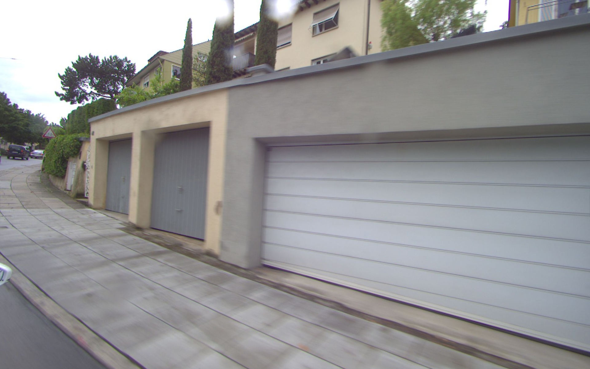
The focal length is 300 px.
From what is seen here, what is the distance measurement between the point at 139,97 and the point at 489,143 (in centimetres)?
2467

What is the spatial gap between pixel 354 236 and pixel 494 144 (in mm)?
2028

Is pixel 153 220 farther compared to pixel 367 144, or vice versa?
pixel 153 220

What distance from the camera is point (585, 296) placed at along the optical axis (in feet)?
9.89

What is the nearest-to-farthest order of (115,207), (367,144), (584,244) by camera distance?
(584,244)
(367,144)
(115,207)

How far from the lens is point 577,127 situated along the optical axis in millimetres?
2876

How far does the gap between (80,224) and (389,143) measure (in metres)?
6.97

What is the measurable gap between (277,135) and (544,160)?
129 inches

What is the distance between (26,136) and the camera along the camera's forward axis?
209 feet

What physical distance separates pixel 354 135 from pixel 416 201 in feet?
3.73

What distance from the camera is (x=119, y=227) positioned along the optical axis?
7.03 metres

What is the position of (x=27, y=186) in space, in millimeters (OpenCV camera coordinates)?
(-10880, -240, 12268)

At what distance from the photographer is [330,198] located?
4.52 meters

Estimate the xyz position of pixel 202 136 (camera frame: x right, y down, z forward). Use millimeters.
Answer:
(-1901, -1091, 6115)

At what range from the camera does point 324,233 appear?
4.56 meters

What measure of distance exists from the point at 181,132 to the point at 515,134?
5.90 m

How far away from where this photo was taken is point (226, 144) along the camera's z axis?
5162mm

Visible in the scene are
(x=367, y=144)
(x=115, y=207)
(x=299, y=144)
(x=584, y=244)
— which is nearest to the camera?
(x=584, y=244)

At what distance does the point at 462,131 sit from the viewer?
3.38 meters

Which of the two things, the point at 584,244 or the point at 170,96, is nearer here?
the point at 584,244

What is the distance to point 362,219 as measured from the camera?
4.27 meters

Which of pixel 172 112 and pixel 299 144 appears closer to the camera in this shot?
pixel 299 144

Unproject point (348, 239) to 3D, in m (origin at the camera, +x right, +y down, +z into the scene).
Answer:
(0.74, 0.64, 4.35)
